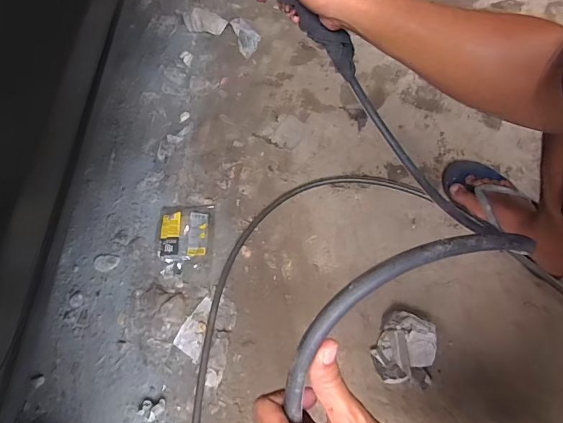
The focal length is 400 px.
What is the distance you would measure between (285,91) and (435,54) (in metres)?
0.609

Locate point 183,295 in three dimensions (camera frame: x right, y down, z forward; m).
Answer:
(-0.197, 0.166, 0.813)

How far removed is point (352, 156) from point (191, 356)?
53.7cm

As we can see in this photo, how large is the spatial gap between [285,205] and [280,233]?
2.39 inches

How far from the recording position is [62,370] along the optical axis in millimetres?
767

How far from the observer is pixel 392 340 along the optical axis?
73.1 cm

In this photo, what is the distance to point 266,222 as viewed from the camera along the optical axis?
0.871 m

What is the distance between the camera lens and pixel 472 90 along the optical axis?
436mm

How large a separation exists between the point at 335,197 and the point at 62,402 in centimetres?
65.5

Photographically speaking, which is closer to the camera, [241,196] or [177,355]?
[177,355]

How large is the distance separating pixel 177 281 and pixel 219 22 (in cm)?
74.8

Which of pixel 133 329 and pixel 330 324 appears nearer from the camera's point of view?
pixel 330 324

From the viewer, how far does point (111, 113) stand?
1.030 meters

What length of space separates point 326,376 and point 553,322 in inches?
26.54

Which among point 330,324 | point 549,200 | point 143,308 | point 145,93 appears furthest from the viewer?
point 145,93

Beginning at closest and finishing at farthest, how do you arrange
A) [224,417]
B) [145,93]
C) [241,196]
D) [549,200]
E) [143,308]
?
[549,200] < [224,417] < [143,308] < [241,196] < [145,93]

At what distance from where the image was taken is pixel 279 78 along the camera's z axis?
1043 millimetres

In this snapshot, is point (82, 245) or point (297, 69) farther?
point (297, 69)

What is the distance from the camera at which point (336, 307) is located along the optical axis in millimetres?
286

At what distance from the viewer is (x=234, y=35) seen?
1122 millimetres

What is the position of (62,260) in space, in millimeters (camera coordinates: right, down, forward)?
(-474, 104, 864)

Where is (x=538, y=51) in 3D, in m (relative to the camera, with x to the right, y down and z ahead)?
(0.256, -0.161, 0.407)

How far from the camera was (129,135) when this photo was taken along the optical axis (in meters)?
0.986
